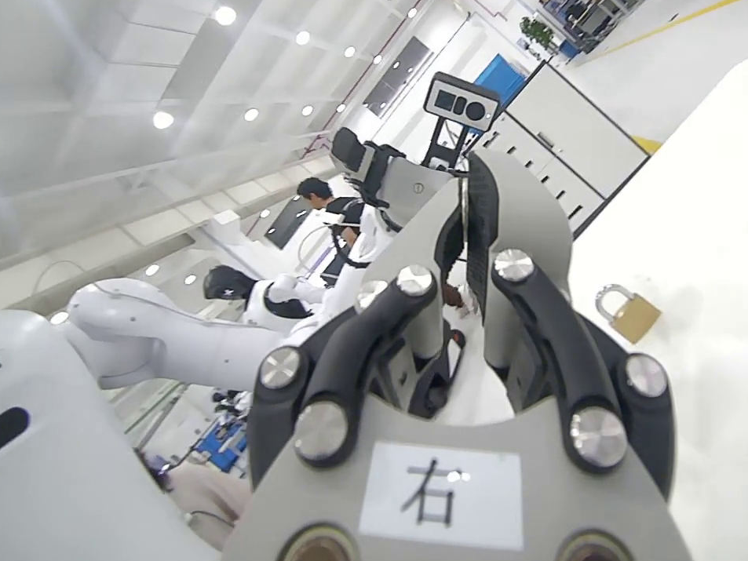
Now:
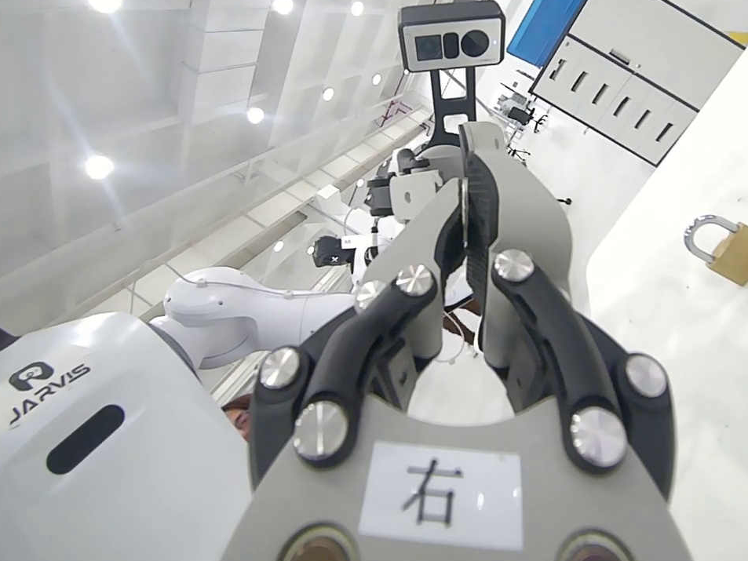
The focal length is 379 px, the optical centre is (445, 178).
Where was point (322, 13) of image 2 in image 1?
[264, 34]
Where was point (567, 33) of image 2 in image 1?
[504, 110]
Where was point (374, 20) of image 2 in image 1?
[318, 53]
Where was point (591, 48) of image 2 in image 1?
[522, 127]
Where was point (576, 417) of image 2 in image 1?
on the gripper
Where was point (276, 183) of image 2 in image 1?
[167, 199]
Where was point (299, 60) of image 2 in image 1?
[231, 72]
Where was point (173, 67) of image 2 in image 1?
[88, 48]
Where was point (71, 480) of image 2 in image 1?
out of view
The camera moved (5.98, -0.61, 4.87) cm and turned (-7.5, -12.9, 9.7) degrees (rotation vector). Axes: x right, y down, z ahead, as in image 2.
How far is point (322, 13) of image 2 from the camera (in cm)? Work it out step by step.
Match in image 1: (264, 34)
Lens distortion: small
Without the rotation = (264, 34) rotated by (7.5, 12.9, -9.7) degrees = (329, 15)
Disparity in x = 329 − 322 = 7 px, too small to triangulate
Depth by eye ≈ 412.2 cm
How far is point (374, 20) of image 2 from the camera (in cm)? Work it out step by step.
Match in image 1: (318, 53)
Lens distortion: small
Without the rotation = (318, 53) rotated by (7.5, 12.9, -9.7) degrees = (381, 20)
Disparity in x = 381 − 374 = 7 px, too small to triangulate
Depth by eye ≈ 507.2 cm
